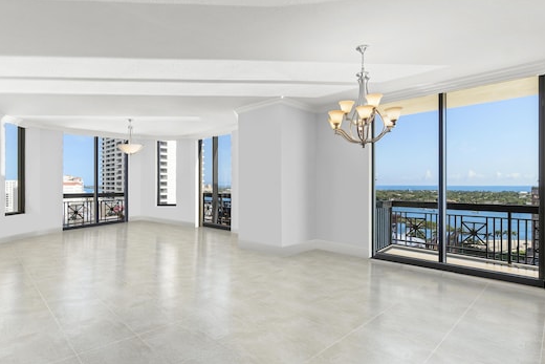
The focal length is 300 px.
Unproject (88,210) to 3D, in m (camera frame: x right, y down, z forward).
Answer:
(-5.08, 0.79, 8.16)

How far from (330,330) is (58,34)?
3.46m

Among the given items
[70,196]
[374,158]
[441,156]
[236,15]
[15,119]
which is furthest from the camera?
[70,196]

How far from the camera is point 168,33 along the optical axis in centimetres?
270

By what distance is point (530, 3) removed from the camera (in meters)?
2.31

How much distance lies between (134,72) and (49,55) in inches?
33.0

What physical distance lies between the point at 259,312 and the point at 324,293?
0.87 meters

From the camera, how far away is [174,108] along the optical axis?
539cm

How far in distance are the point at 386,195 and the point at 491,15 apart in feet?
11.6

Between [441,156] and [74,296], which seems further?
[441,156]

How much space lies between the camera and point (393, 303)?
9.89 ft

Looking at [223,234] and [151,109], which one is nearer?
[151,109]

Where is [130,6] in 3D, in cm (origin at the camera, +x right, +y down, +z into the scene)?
(-108, -133, 228)

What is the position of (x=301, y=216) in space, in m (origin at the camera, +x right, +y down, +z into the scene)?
(0.51, 0.62, 5.34)

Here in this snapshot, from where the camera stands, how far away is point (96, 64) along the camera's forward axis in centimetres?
334

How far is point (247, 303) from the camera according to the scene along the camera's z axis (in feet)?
9.65

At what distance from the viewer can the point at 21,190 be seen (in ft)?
21.4

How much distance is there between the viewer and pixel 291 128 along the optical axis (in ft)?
17.1

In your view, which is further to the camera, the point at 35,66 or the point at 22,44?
the point at 35,66

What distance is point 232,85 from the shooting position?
4.17 metres

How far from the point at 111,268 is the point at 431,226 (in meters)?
5.25

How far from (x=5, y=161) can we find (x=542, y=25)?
8.65 m

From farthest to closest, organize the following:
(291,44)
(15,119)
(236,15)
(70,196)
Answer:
(70,196)
(15,119)
(291,44)
(236,15)
